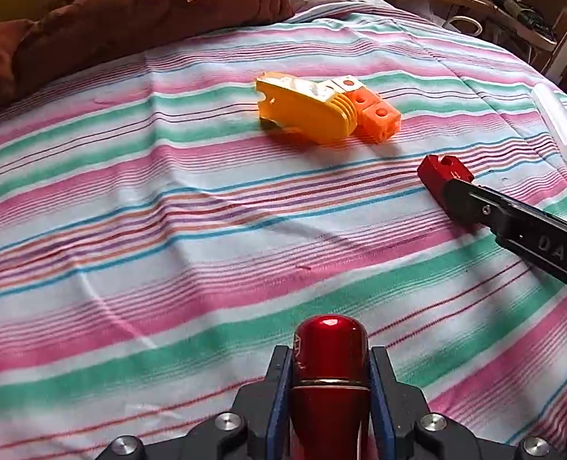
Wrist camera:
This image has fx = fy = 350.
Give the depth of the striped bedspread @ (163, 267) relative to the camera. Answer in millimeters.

151 mm.

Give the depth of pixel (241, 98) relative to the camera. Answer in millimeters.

242 mm.

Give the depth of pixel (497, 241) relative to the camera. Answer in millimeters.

127 mm.

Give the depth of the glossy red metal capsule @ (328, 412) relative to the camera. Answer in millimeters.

91 mm.

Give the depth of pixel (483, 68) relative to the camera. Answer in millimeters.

386 mm.

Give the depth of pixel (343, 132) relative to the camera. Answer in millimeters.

208 mm.

